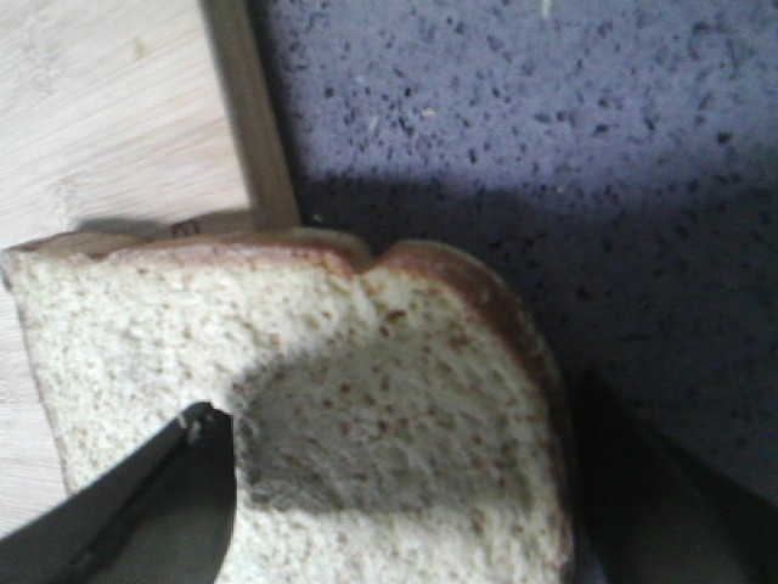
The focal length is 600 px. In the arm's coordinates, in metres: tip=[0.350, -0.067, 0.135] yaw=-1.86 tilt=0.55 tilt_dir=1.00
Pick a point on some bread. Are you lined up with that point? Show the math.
Bread: at (390, 389)
Where the gripper would land: (400, 442)
Offset right in the picture ≈ 0.000 m
Offset up in the picture ≈ 0.013 m
Picture right, in the arm's axes = (cos(yaw), sin(yaw)) = (cos(-1.86), sin(-1.86)) = (-0.285, -0.958)
Picture up, in the arm's axes = (-sin(yaw), cos(yaw)) = (0.958, -0.285)
Move = offset right × picture right + offset up × picture up = 0.000 × (-0.285, -0.958) + 0.013 × (0.958, -0.285) = (0.012, -0.004) m
New position = tip + move = (0.350, -0.067) + (0.012, -0.004) = (0.362, -0.071) m
Length of the move = √(0.012² + (-0.004)²) = 0.013 m
Lined up (within 0.02 m)? 0.013 < 0.02, so yes
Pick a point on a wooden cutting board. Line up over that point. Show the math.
Wooden cutting board: at (125, 136)
Where the gripper would land: (400, 442)
Offset right in the picture ≈ -0.087 m
Offset up in the picture ≈ 0.061 m
Picture right, in the arm's axes = (cos(yaw), sin(yaw)) = (cos(-1.86), sin(-1.86)) = (-0.285, -0.958)
Picture up, in the arm's axes = (-sin(yaw), cos(yaw)) = (0.958, -0.285)
Move = offset right × picture right + offset up × picture up = -0.087 × (-0.285, -0.958) + 0.061 × (0.958, -0.285) = (0.083, 0.066) m
New position = tip + move = (0.350, -0.067) + (0.083, 0.066) = (0.433, -0.001) m
Length of the move = √(0.083² + 0.066²) = 0.106 m
Lined up to begin with (within 0.02 m)? 0.106 ≥ 0.02, so no
